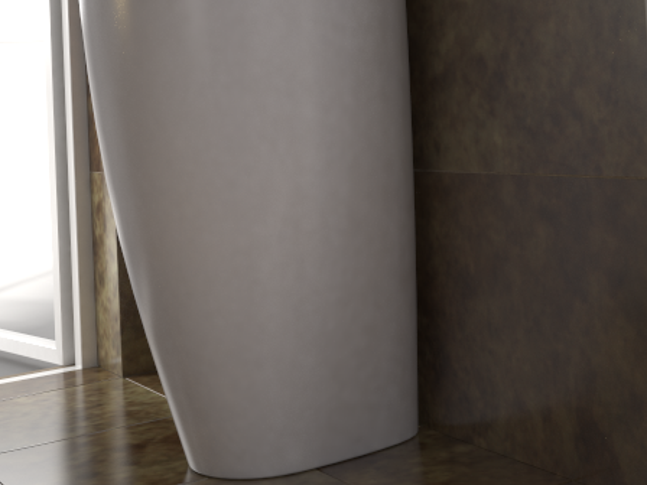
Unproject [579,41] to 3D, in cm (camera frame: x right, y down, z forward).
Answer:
(30, -23, 143)

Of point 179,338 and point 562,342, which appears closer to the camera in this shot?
point 562,342

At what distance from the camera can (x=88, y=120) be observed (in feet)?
7.94

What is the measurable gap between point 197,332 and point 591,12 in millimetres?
630

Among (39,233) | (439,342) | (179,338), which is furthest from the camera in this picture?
(39,233)

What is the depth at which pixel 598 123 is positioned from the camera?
4.69 feet

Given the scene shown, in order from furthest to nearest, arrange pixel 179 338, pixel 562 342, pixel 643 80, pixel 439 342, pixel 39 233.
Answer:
pixel 39 233, pixel 439 342, pixel 179 338, pixel 562 342, pixel 643 80

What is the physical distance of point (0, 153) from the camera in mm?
2696

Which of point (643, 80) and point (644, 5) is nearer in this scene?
point (644, 5)

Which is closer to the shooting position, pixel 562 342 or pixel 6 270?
pixel 562 342

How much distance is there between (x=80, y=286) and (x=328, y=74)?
1044 millimetres

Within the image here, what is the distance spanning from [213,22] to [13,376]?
1156mm

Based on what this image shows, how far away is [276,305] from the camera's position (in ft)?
5.27

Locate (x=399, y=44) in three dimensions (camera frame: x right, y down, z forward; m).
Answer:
(0.10, -0.26, 1.65)

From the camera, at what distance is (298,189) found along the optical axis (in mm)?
1570

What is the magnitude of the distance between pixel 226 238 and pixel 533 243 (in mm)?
377

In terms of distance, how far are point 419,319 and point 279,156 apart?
0.40m

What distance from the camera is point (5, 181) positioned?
269cm

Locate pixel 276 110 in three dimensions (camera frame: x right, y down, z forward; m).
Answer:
(-0.06, -0.16, 1.54)

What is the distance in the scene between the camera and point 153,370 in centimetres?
239

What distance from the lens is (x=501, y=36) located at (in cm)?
157

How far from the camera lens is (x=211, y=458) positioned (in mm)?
1701

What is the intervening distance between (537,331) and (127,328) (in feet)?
3.22
